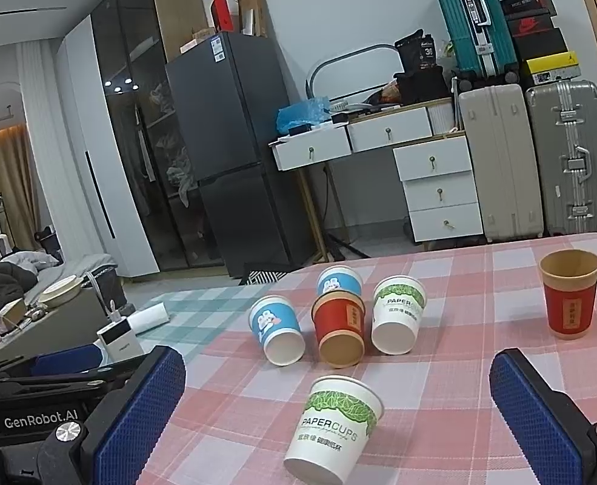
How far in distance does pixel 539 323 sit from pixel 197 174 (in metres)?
2.131

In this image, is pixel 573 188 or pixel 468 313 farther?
pixel 573 188

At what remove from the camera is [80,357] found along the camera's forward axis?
9.05 inches

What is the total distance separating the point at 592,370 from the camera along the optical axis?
0.876ft

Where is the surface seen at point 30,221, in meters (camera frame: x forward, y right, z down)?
(3.915, -3.496, -0.282)

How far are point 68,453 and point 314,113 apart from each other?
2125 mm

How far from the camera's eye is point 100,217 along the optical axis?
2.981m

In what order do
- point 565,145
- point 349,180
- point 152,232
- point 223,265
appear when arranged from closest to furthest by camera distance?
point 565,145 < point 349,180 < point 223,265 < point 152,232

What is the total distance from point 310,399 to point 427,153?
152.2 cm

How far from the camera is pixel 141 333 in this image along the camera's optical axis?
97.0 cm

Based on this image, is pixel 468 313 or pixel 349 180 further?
pixel 349 180

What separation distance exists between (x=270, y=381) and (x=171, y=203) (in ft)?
7.729

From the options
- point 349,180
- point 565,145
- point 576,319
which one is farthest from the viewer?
point 349,180

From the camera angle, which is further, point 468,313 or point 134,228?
point 134,228

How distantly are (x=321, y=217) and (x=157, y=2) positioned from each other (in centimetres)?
193.0

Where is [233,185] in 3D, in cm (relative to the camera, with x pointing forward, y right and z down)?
(213.6, -38.0, -32.8)

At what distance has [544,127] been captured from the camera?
1.290 m

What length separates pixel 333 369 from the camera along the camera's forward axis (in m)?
0.440

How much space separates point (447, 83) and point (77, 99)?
2.881 metres

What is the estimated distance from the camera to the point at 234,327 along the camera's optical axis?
2.101 ft

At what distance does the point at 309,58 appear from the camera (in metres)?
2.166

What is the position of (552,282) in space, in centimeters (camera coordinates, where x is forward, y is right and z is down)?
(31.8, 26.0, 4.1)

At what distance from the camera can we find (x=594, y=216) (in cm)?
127.0
